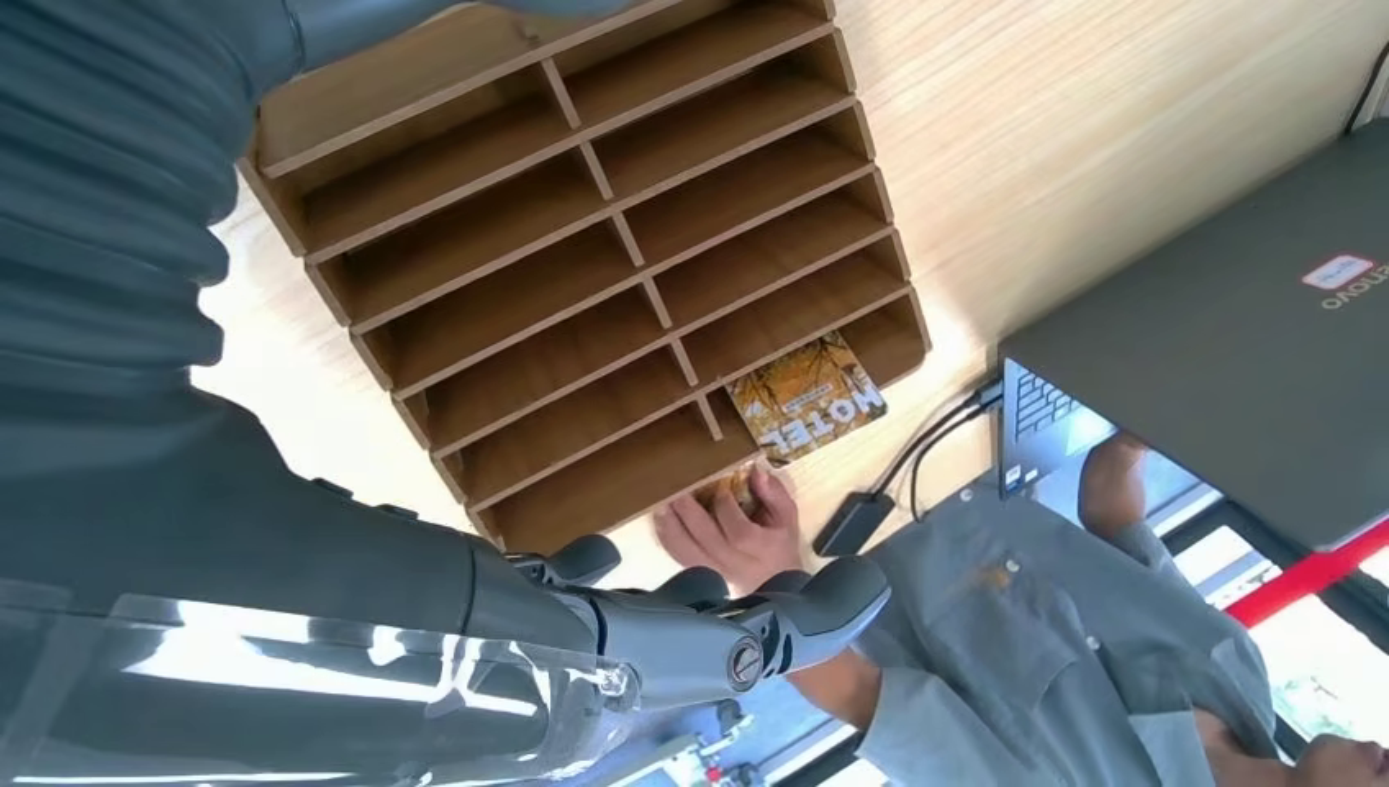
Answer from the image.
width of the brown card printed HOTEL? 6 centimeters
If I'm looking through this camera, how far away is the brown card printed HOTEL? 30 centimeters
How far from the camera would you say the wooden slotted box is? 26 centimeters
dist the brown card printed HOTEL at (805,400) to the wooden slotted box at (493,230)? 14 centimeters
